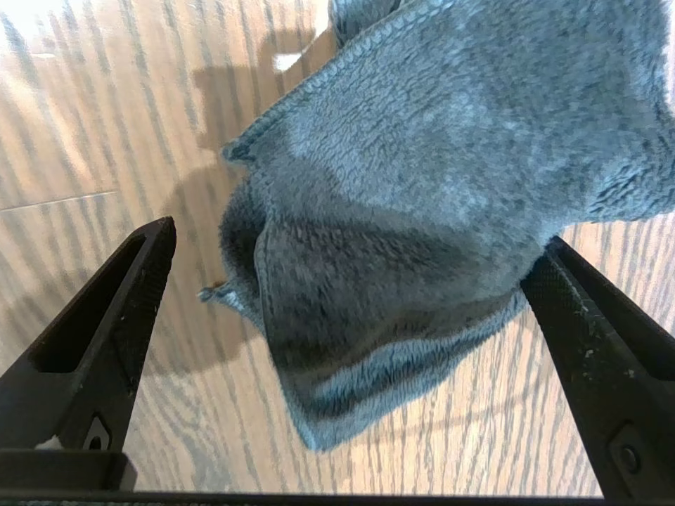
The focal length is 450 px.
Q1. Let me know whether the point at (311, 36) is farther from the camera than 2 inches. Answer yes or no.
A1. Yes.

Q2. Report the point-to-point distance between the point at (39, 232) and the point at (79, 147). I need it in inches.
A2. Approx. 1.4 inches.

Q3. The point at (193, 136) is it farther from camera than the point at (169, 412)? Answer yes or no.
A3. No.

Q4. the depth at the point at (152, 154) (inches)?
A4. Approx. 5.6 inches.

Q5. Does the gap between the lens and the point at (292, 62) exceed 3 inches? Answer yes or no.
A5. Yes.

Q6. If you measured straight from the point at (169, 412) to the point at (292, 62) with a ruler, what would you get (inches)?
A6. Approx. 6.1 inches.

